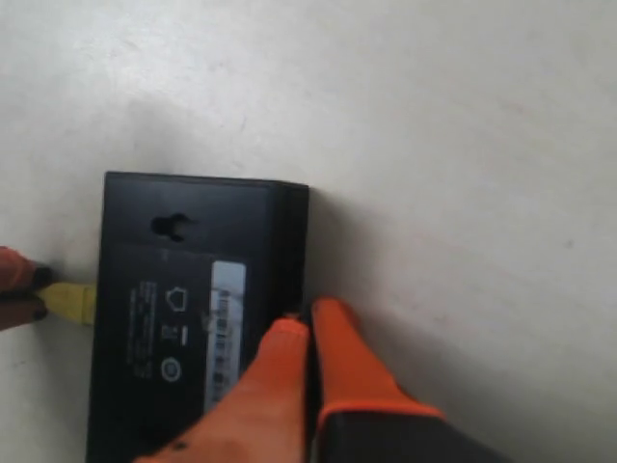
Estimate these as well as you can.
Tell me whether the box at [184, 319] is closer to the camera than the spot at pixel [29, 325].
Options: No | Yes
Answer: Yes
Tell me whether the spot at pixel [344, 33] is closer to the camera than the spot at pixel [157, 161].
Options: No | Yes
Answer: Yes
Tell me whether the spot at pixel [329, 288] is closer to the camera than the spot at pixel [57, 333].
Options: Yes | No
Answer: Yes
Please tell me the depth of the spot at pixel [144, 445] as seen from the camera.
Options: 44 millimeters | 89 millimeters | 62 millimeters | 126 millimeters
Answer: 126 millimeters
